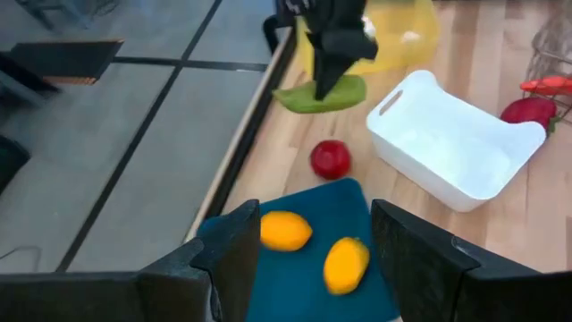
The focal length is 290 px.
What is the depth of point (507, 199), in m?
0.41
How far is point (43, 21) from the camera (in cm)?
303.9
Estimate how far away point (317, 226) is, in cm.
46.1
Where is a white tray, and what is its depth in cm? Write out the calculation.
Position in the image: (458, 150)
Opposite edges: (417, 183), (472, 105)
Size in the image = sqrt((472 - 417)^2 + (183 - 105)^2) = 95 px
Real size: about 14.2 cm
Distance = focal length * real size / size in the image = 290 * 14.2 / 95 = 43.3 cm
